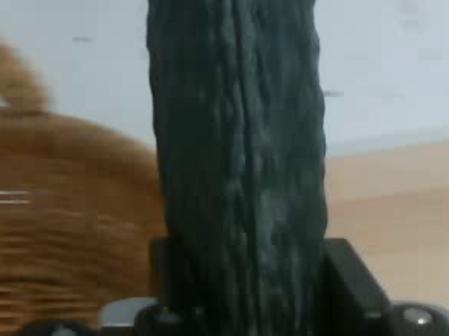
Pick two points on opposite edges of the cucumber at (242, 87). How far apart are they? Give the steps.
Physical size: about 2.8 cm
Endpoints: (154, 94), (320, 81)
Size in pixels = sqrt((320 - 154)^2 + (94 - 81)^2) = 167 px
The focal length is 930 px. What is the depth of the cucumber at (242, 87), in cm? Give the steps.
Depth = focal length * physical size / size in pixels = 930 * 2.8 / 167 = 15.6 cm
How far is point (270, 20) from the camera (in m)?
0.15
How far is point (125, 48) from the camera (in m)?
0.43
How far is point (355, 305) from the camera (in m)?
0.14
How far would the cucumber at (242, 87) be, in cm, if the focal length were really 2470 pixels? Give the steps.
Depth = focal length * physical size / size in pixels = 2470 * 2.8 / 167 = 41.4 cm
